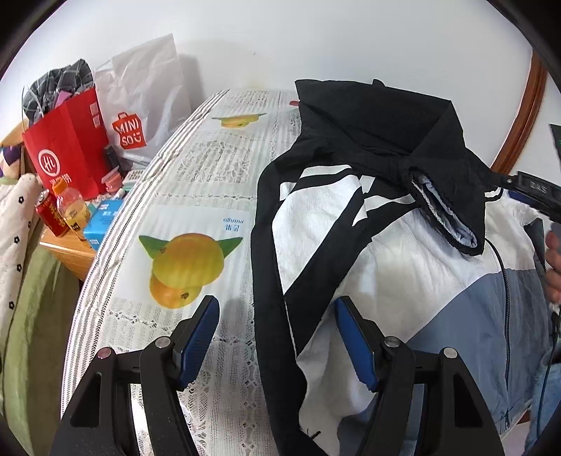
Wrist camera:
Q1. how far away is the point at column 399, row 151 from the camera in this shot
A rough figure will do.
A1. about 268 millimeters

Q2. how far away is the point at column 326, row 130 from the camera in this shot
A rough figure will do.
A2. about 255 millimeters

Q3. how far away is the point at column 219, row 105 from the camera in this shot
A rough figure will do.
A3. about 326 millimeters

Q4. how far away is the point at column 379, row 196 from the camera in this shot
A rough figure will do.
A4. about 195 millimeters

